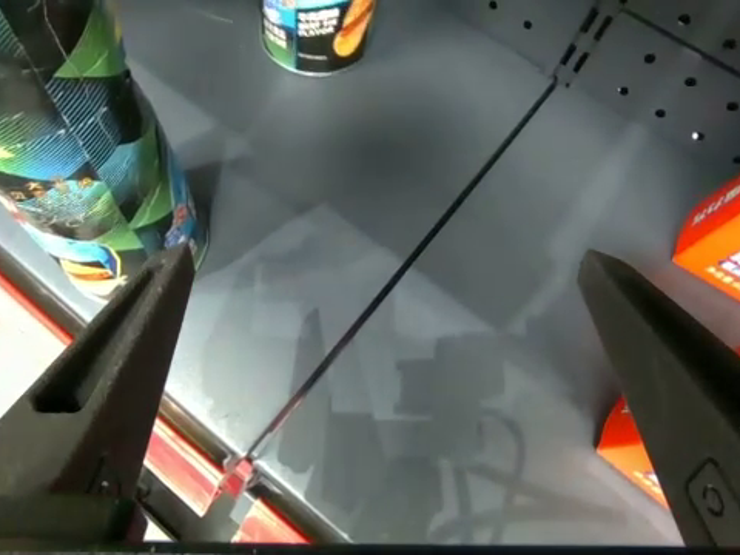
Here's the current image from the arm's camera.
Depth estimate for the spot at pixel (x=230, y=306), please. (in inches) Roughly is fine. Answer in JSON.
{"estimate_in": 9}
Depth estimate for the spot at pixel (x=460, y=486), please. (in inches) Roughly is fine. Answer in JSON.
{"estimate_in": 8}
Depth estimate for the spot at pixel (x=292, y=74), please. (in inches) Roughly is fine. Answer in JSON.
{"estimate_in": 12}
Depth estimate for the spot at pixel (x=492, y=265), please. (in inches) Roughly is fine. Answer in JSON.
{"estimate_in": 10}
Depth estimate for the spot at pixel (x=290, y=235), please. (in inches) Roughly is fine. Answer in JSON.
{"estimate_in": 10}
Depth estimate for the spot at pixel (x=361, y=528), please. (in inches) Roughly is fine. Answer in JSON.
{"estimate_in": 8}
